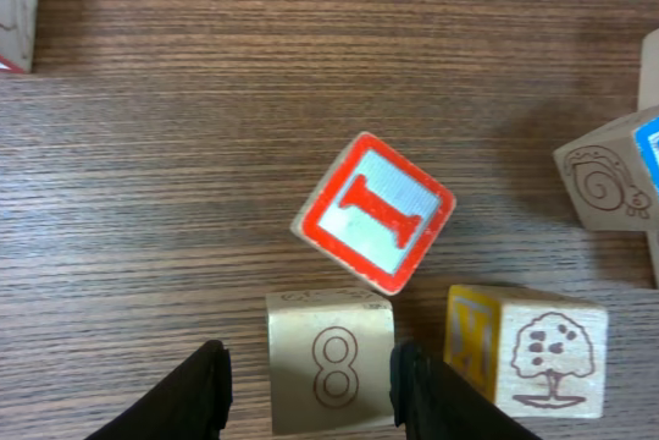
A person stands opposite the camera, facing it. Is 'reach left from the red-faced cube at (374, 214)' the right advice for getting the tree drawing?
Yes
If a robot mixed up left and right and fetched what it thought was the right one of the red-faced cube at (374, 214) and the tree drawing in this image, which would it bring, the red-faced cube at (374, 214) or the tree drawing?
The red-faced cube
